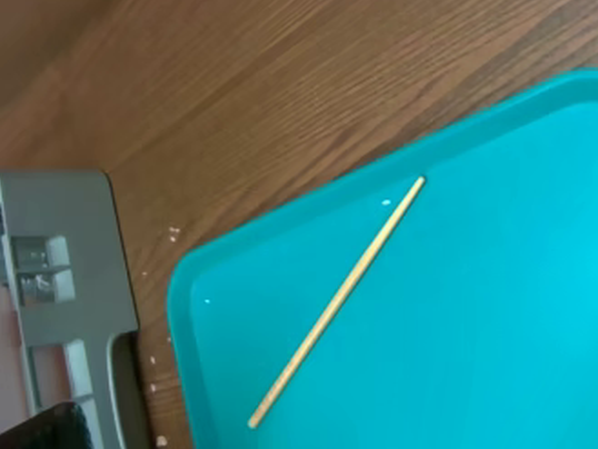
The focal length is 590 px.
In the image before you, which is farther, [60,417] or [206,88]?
[206,88]

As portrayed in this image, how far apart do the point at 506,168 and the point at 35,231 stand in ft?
1.333

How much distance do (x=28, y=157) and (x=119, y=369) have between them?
310 millimetres

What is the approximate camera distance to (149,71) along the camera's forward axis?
0.576m

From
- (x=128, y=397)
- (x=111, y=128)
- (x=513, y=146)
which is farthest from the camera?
(x=111, y=128)

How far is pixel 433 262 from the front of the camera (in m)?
0.372

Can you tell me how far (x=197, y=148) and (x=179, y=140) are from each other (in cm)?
2.7

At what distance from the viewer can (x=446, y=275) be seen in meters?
0.366

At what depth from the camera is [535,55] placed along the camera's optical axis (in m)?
0.333

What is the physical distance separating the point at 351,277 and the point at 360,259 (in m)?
0.014

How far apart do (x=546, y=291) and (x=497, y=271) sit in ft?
0.103

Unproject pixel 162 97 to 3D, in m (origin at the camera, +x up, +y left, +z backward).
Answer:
(0.118, 0.124, -0.563)

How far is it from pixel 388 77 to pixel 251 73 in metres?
0.133

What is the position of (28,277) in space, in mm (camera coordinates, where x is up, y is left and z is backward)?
(-44, 226, -527)

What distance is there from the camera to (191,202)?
1.751ft

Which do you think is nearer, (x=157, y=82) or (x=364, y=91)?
(x=364, y=91)

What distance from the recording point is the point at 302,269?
0.445m

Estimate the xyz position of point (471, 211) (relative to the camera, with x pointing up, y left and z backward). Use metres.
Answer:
(0.008, -0.107, -0.355)

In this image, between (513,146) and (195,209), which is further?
(195,209)

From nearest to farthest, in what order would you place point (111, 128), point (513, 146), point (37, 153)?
1. point (513, 146)
2. point (111, 128)
3. point (37, 153)

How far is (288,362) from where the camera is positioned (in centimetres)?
45.0

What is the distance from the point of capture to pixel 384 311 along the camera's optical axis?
396 mm

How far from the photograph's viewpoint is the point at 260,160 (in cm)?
47.9
